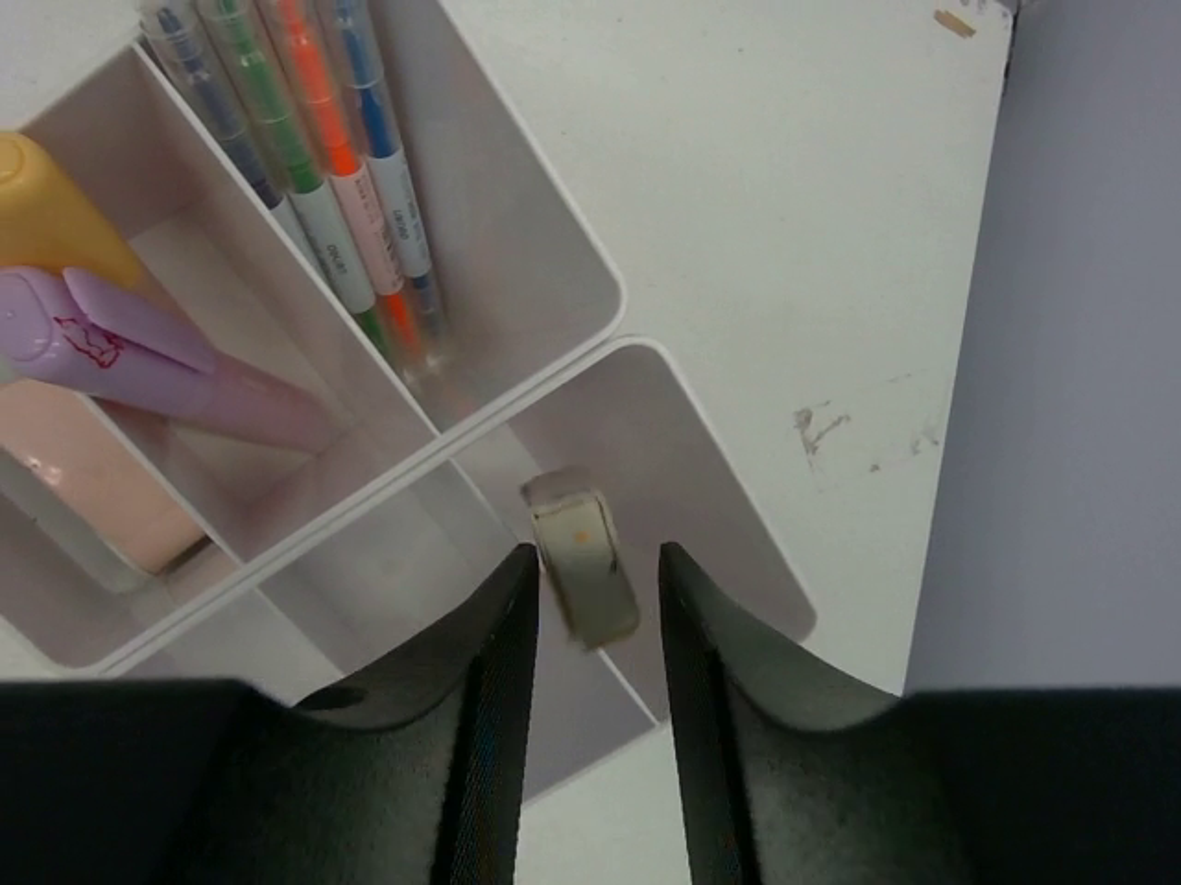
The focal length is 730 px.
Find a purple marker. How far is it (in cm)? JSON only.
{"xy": [167, 353], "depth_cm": 15.5}
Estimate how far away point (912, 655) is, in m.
0.44
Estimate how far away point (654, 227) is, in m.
0.31
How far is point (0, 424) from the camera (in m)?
0.18
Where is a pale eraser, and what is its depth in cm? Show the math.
Location: (574, 531)
Opposite edges: (545, 569), (617, 548)
Size in pixels = sqrt((617 - 545)^2 + (569 - 548)^2) = 75 px
Real size: about 1.4 cm
Depth = focal length * real size / size in pixels = 730 * 1.4 / 75 = 13.6 cm
